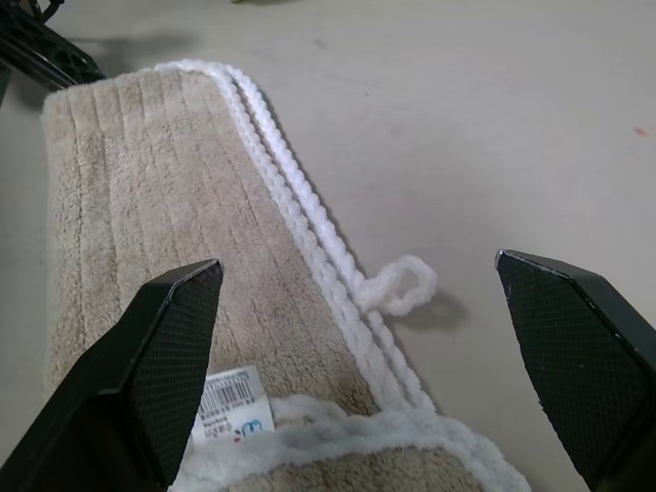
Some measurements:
camera-nearest of the surface at 544,400 and the surface at 242,160 ... The surface at 544,400
the surface at 413,424 camera range ... 4.8 in
the surface at 292,377 camera distance ... 5.4 in
nearer item, the surface at 152,407 vs the surface at 103,166 ... The surface at 152,407
the surface at 213,175 range from camera ... 8.0 in
